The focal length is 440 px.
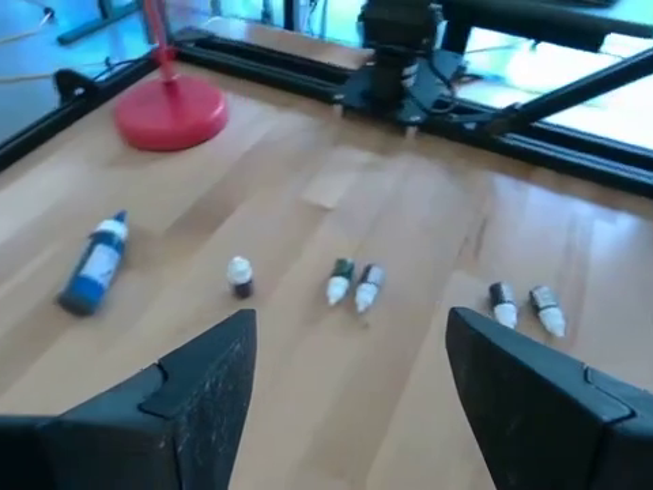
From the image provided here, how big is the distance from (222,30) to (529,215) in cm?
59.5

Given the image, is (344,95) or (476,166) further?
(344,95)

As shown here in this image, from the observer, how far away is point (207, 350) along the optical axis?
7.8cm

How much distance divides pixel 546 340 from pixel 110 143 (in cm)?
54.3

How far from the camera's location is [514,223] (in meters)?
0.492

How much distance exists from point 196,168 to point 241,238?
13.3cm

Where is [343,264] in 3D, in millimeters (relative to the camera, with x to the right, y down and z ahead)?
(15, 19, 420)

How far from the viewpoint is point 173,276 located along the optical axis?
41.9cm

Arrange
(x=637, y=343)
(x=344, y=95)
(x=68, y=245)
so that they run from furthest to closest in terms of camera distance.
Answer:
(x=344, y=95)
(x=68, y=245)
(x=637, y=343)

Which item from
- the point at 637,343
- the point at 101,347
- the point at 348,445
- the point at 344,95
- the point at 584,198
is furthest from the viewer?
the point at 344,95

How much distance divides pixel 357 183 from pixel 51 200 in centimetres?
35.3

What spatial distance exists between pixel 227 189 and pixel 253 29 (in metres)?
0.418

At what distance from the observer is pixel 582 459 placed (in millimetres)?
62

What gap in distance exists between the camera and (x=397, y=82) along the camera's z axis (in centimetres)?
57.3

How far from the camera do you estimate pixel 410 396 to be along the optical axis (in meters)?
0.355

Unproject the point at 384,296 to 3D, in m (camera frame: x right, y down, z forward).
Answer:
(0.054, 0.048, 0.418)

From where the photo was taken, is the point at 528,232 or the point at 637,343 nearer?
the point at 637,343

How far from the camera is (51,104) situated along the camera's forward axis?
2.221 metres

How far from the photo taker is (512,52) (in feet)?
2.520

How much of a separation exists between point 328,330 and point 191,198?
22.7 cm

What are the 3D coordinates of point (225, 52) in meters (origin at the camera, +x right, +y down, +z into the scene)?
(-0.167, -0.316, 0.713)

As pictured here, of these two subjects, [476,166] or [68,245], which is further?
[476,166]

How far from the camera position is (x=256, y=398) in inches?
13.61
